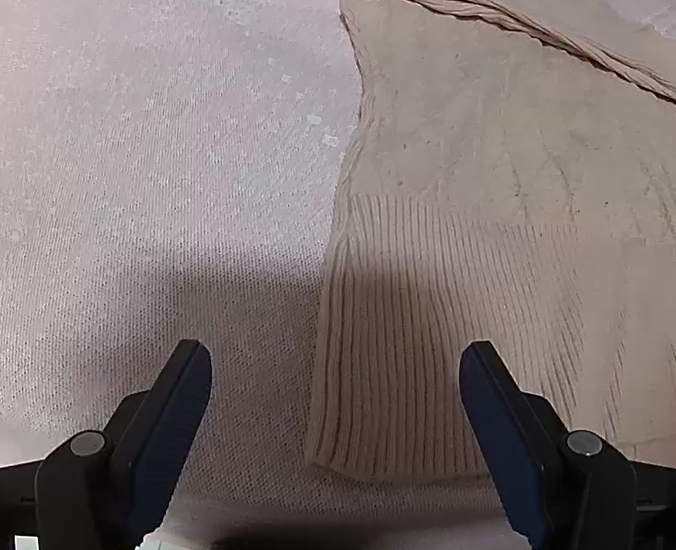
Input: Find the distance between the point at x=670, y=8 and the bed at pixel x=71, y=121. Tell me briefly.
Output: About 0.894 m, straight-line.
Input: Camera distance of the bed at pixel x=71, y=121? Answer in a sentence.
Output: The depth is 0.180 m.
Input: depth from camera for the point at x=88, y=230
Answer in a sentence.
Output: I'd estimate 0.154 m.
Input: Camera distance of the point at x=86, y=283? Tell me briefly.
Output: 0.144 m.
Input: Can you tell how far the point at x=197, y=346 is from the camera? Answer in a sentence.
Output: It's roughly 0.108 m from the lens.
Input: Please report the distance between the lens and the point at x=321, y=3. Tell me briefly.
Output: 0.279 m from the camera.
